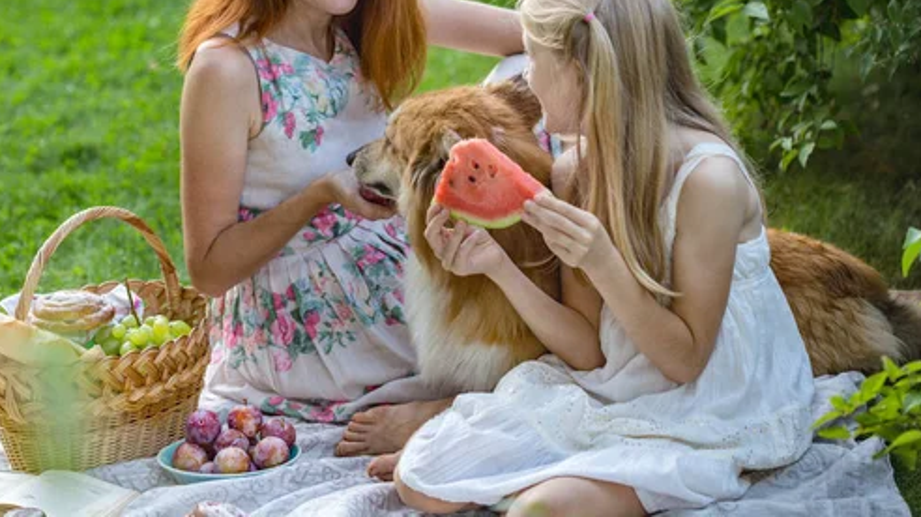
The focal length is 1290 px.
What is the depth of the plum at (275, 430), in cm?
361.3
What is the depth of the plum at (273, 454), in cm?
352.3
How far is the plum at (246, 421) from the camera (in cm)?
361.9
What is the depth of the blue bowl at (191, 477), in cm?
347.9
